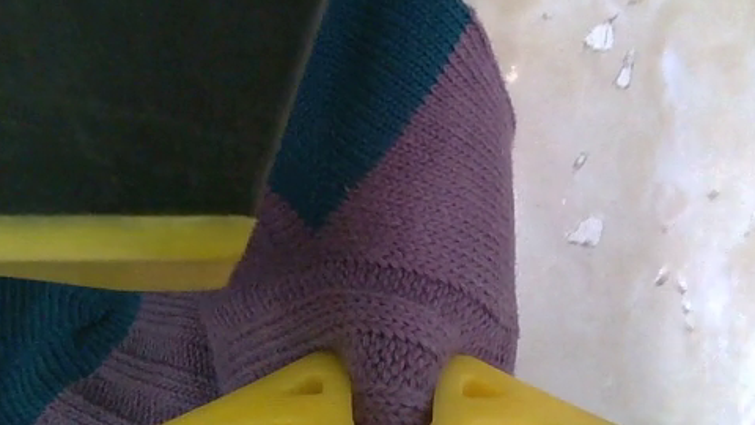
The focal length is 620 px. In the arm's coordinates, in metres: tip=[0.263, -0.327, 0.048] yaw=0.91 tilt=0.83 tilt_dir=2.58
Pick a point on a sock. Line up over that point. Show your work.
Sock: at (383, 240)
Spot straight below the gripper: (392, 391)
Offset right in the picture ≈ -0.002 m
Offset up in the picture ≈ 0.022 m
Picture right, in the arm's axes = (cos(yaw), sin(yaw)) = (cos(0.91), sin(0.91)) = (0.614, 0.790)
Picture up, in the arm's axes = (-sin(yaw), cos(yaw)) = (-0.790, 0.614)
Move = offset right * picture right + offset up * picture up = -0.002 * (0.614, 0.790) + 0.022 * (-0.790, 0.614) = (-0.019, 0.012) m
Goal = tip + move = (0.263, -0.327) + (-0.019, 0.012) = (0.244, -0.315) m
Distance to move = sqrt((-0.019)^2 + 0.012^2) = 0.022 m
Lined up already (within 0.02 m)? 0.022 >= 0.02, so no
